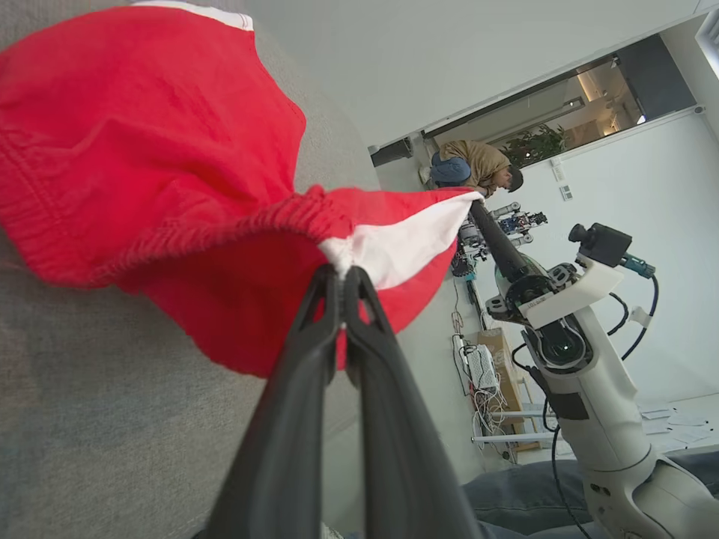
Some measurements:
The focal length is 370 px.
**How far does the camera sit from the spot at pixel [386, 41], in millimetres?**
The camera is 847 millimetres from the spot at pixel [386, 41].

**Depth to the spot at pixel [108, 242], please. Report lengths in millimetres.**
Roughly 146 millimetres from the viewpoint.

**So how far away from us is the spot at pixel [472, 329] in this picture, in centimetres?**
I'd estimate 326.6 centimetres.

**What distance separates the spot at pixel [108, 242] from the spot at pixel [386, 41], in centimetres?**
Around 89.3 centimetres, point to point.

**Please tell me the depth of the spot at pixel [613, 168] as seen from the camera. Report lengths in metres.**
Looks like 3.495 metres.

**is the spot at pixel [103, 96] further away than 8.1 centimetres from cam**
Yes

